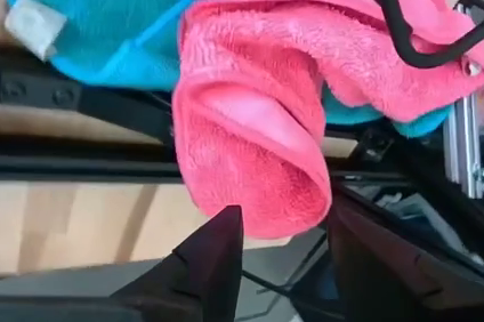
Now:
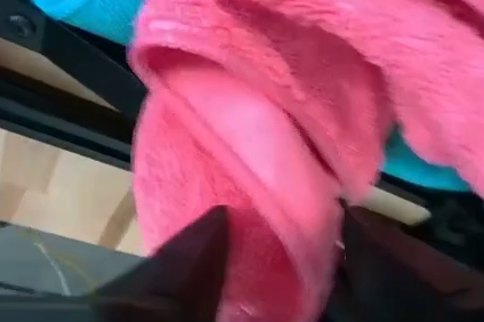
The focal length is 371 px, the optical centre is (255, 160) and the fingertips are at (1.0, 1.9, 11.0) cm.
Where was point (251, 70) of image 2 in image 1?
[254, 81]
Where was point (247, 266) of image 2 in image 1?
[280, 197]
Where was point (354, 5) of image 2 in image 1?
[298, 28]
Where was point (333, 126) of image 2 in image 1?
[298, 99]
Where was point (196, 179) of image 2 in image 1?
[229, 159]
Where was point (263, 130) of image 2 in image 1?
[268, 113]
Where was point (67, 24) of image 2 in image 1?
[103, 86]
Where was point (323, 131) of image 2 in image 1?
[295, 105]
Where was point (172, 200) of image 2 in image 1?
[220, 176]
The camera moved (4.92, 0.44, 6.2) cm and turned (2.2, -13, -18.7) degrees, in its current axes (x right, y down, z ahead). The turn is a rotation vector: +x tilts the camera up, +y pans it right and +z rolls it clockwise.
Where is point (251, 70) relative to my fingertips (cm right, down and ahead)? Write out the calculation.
In image 1: (254, 81)
Lens distortion: small
Corrected for the turn = (254, 81) rotated by (-2.2, 13, 18.7) degrees = (362, 111)
Shift in x = 362 - 251 = 111 px
Pixels from centre = 362 - 255 = 107 px
Depth = (focal length × move right - pixels from centre × move ahead) / shift = (371 × 4.92 - 107 × 6.2) / 111 = (1825.32 - 663.4) / 111 = 1161.92 / 111 = 10.5 cm
Right of the camera = (x - centre x) × depth / focal length = (251 - 255) × 10.5 / 371 = -0.1 cm
Down from the camera = (y - centre y) × depth / focal length = (70 - 160) × 10.5 / 371 = -2.5 cm
Offset = (right, down, depth) - fingertips = (-0.1, -2.5, 10.5) - (1.0, 1.9, 11.0) = (-1.1, -4.4, -0.5) cm
Would closing now pinch that exact spot? no
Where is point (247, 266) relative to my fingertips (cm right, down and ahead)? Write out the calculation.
In image 1: (280, 197)
Lens distortion: small
Corrected for the turn = (280, 197) rotated by (-2.2, 13, 18.7) degrees = (350, 233)
Shift in x = 350 - 247 = 103 px
Pixels from centre = 350 - 255 = 95 px
Depth = (focal length × move right - pixels from centre × move ahead) / shift = (371 × 4.92 - 95 × 6.2) / 103 = (1825.32 - 589) / 103 = 1236.32 / 103 = 12.0 cm
Right of the camera = (x - centre x) × depth / focal length = (247 - 255) × 12.0 / 371 = -0.3 cm
Down from the camera = (y - centre y) × depth / focal length = (266 - 160) × 12.0 / 371 = 3.4 cm
Offset = (right, down, depth) - fingertips = (-0.3, 3.4, 12.0) - (1.0, 1.9, 11.0) = (-1.3, 1.5, 1.0) cm
Would closing now pinch that exact spot? maybe
